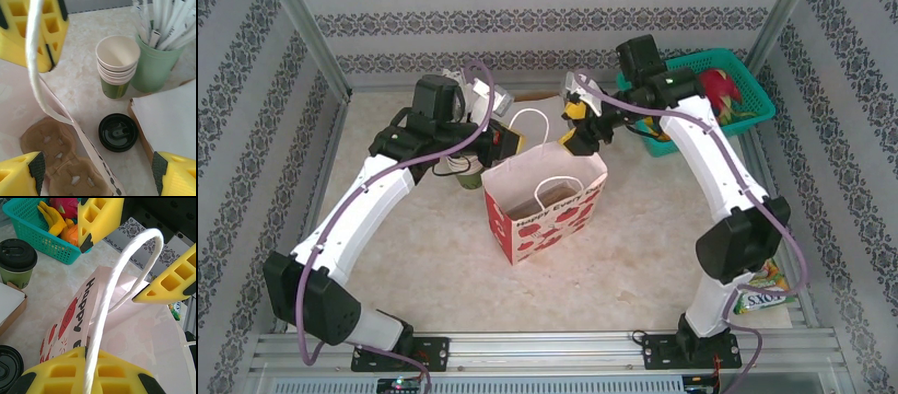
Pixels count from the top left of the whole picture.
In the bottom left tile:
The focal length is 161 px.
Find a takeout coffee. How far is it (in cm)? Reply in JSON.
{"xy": [15, 263], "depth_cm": 32.6}
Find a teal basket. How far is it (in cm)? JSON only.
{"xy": [46, 245], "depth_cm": 48.3}
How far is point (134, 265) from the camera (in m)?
0.672
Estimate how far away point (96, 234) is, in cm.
14.6
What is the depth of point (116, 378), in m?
0.061
